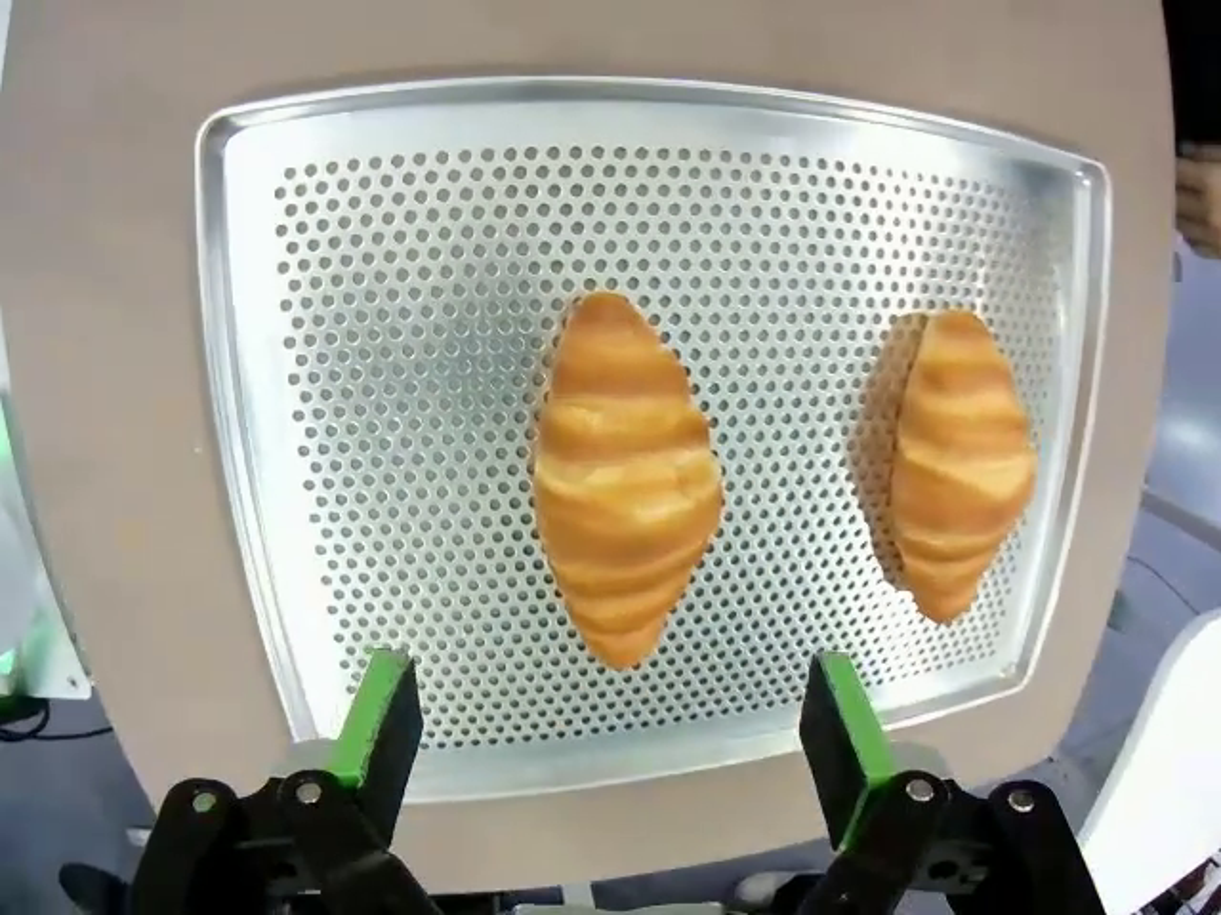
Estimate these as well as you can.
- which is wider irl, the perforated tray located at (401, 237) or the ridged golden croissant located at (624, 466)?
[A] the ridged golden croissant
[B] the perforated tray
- B
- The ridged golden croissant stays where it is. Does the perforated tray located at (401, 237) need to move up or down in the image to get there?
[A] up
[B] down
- B
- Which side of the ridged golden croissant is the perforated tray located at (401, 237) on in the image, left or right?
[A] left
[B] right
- A
